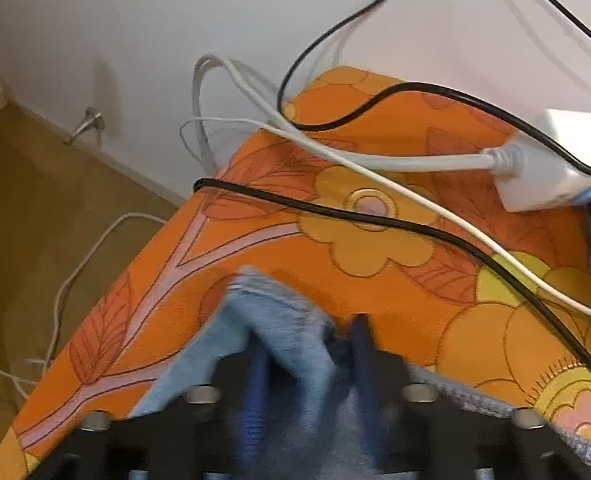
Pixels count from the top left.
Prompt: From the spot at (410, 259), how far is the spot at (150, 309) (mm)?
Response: 102

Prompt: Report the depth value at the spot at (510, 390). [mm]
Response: 103

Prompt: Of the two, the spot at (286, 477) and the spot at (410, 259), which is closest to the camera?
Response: spot at (286, 477)

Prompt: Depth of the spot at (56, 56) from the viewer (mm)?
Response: 443

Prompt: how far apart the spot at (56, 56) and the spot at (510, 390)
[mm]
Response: 684

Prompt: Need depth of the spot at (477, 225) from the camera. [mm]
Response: 142

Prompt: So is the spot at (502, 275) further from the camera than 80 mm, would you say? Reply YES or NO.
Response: YES

